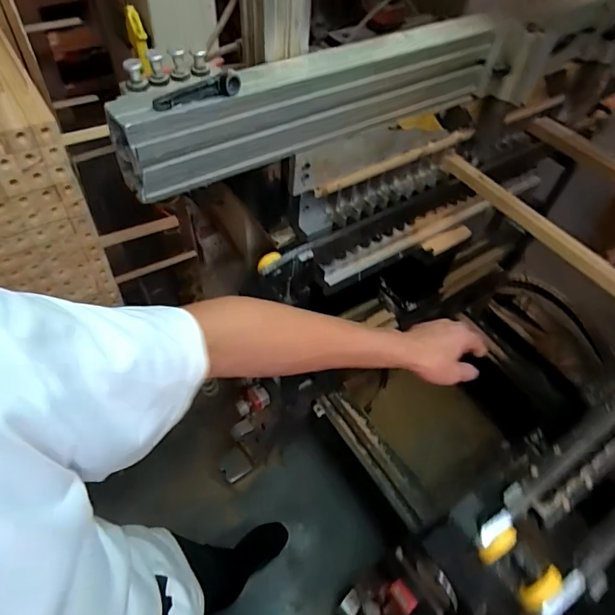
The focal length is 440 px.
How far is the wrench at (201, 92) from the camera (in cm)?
48.1
